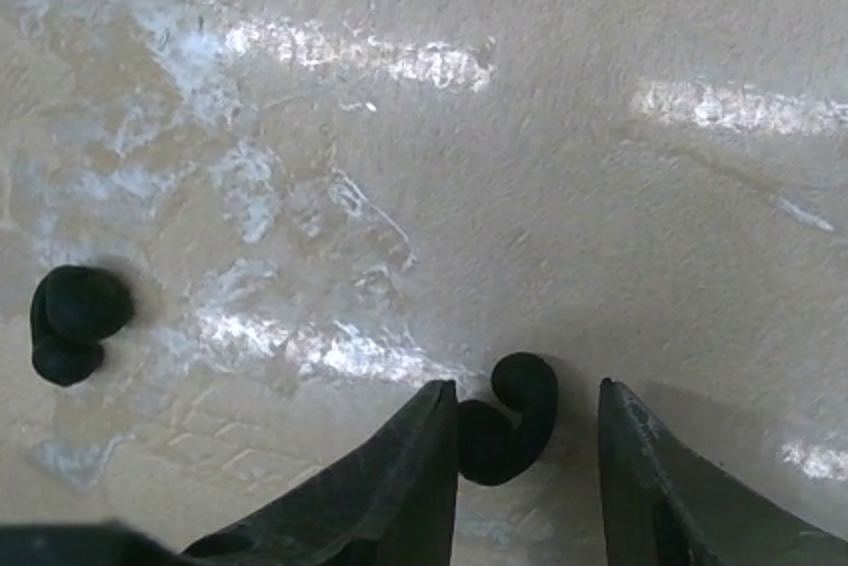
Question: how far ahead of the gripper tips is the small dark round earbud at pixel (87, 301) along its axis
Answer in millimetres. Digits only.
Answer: 27

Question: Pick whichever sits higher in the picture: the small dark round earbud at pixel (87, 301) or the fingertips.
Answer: the small dark round earbud at pixel (87, 301)

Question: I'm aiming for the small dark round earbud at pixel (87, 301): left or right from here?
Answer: left

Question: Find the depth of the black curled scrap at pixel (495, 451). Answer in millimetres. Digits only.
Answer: 156

